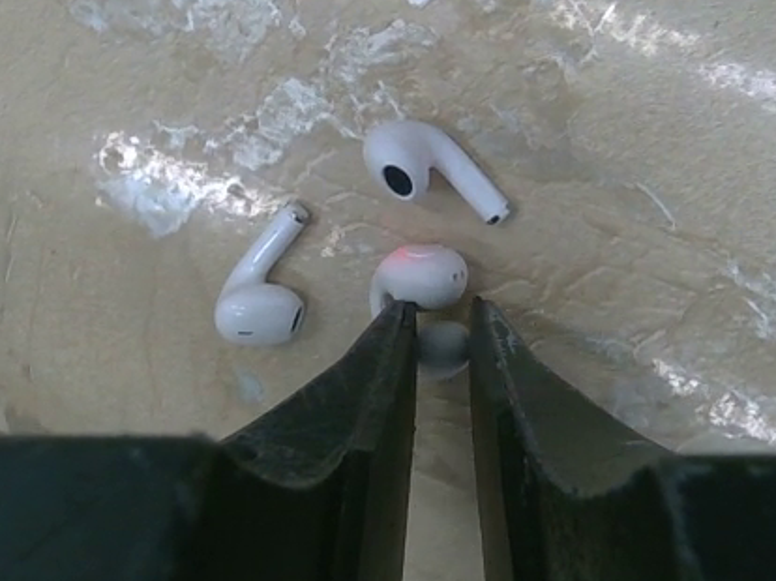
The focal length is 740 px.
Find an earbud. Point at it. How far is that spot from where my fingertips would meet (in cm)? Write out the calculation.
Where the fingertips would meet: pixel (438, 315), depth: about 14.9 cm
Earbud: pixel (403, 150), depth: about 14.0 cm
Forward = object depth - fingertip depth = 14.0 - 14.9 = -0.9 cm
Right of the fingertips: about -0.7 cm
Down from the fingertips: about -3.2 cm
Straight-line distance = sqrt(forward^2 + right^2 + down^2) = sqrt((-0.9)^2 + (-0.7)^2 + (-3.2)^2) = 3.4 cm
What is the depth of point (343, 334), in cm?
16.3
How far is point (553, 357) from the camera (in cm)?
15.6
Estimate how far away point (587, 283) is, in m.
0.153
